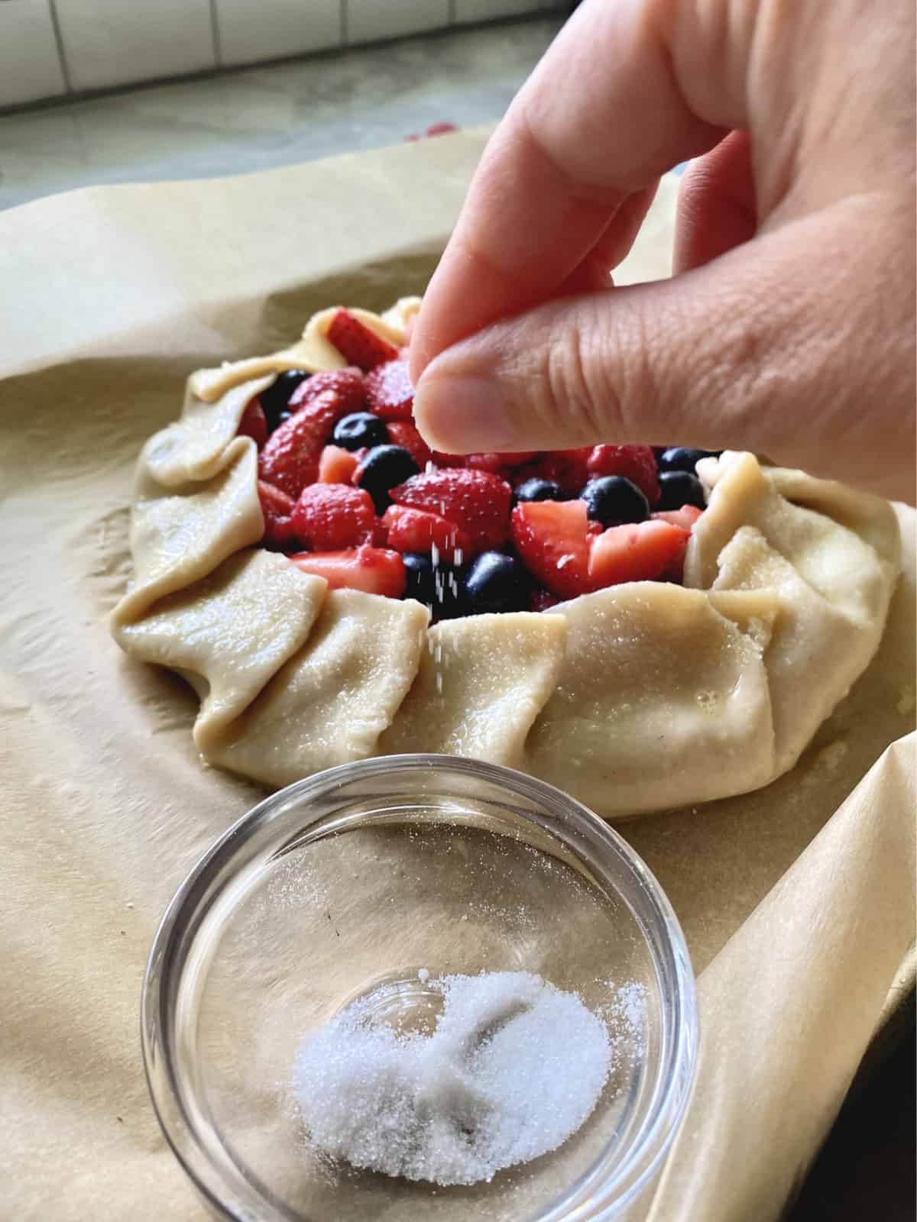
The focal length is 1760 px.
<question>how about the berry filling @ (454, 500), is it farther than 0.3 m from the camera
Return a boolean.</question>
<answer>true</answer>
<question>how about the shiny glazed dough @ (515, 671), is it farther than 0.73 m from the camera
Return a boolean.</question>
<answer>false</answer>
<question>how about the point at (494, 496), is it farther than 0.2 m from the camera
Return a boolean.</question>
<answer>true</answer>
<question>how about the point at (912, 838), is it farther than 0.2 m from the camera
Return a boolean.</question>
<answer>true</answer>
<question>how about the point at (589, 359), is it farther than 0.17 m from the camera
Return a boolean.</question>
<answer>true</answer>
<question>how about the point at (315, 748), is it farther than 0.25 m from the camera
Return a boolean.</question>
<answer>true</answer>
